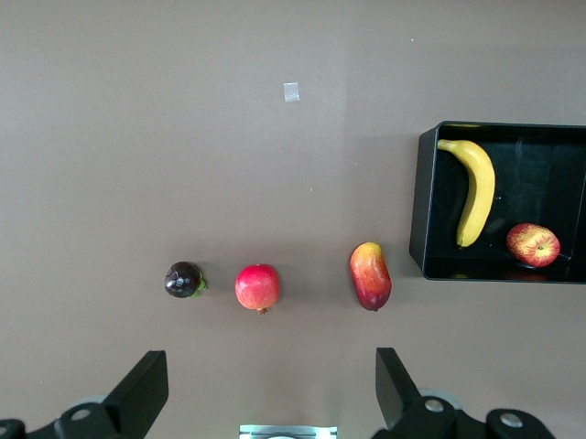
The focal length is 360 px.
Along the viewing direction, how far away is the spot at (375, 330)? Give it in centimeters.
=> 67.7 cm
How far into the scene is the spot at (504, 314), counting from the camera? Give it in centimeters.
=> 67.2 cm
From the camera, how far is the spot at (477, 175)? Give it in centimeters.
=> 58.5 cm
Estimate depth: the spot at (463, 263). Give it in centimeters.
=> 62.1 cm
Estimate how far from the lens the spot at (156, 155) is. Give it in centimeters.
=> 61.4 cm
